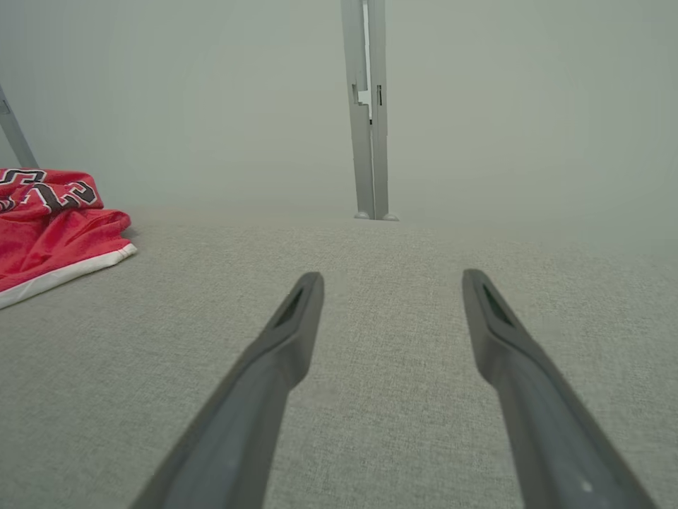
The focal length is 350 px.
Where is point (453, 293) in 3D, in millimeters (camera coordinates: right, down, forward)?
(101, 34, 300)

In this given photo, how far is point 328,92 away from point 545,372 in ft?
2.354

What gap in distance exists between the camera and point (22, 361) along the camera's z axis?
289 millimetres

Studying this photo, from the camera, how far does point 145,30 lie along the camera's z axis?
2.493 feet

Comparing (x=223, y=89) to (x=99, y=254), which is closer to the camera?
(x=99, y=254)

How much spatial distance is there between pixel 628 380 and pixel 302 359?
0.795ft

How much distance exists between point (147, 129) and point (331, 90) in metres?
0.493

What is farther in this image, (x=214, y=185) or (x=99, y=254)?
(x=214, y=185)

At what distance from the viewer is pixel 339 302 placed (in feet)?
0.998

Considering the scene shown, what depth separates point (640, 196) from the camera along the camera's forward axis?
576 mm

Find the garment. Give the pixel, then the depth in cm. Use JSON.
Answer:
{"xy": [26, 220], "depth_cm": 42.0}

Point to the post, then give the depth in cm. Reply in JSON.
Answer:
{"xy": [361, 110], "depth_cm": 68.7}

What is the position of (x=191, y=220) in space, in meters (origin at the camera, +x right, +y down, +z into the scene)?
(-0.201, -0.047, 0.502)

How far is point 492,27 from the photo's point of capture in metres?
0.540

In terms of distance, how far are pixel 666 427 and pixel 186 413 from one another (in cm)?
29.4

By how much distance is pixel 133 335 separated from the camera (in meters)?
0.297

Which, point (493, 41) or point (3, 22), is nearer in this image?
point (493, 41)

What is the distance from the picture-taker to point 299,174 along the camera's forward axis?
0.807 metres

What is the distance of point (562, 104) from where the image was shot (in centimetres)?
55.4
